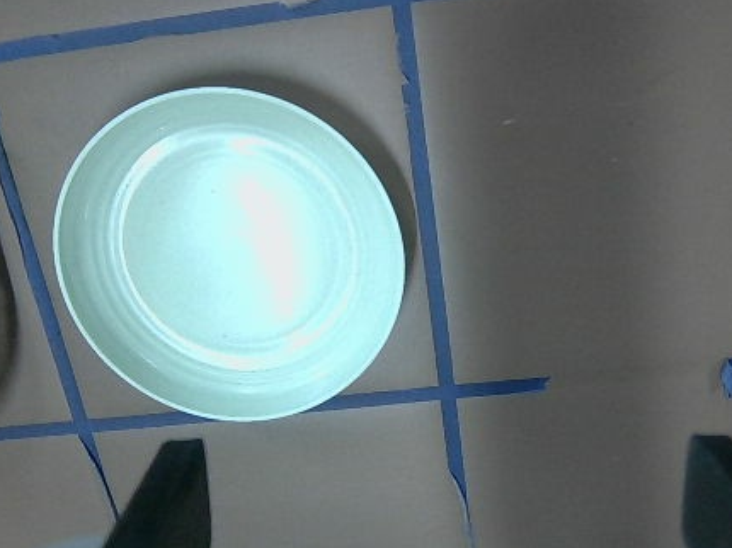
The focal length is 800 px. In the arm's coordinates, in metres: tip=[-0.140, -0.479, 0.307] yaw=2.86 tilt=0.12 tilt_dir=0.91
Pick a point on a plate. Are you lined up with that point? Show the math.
Plate: at (228, 251)
Where the gripper would land: (443, 162)
Error right in the image ≈ -0.123 m
Error up in the image ≈ -0.050 m
Image right, in the arm's axes = (cos(yaw), sin(yaw)) = (cos(2.86), sin(2.86)) = (-0.961, 0.278)
Image up, in the arm's axes = (-sin(yaw), cos(yaw)) = (-0.278, -0.961)
Move = error right × image right + error up × image up = -0.123 × (-0.961, 0.278) + (-0.050) × (-0.278, -0.961) = (0.132, 0.014) m
New position = tip + move = (-0.140, -0.479) + (0.132, 0.014) = (-0.008, -0.465) m
Length of the move = √(0.132² + 0.014²) = 0.133 m
Lined up (within 0.02 m)? 0.133 ≥ 0.02, so no
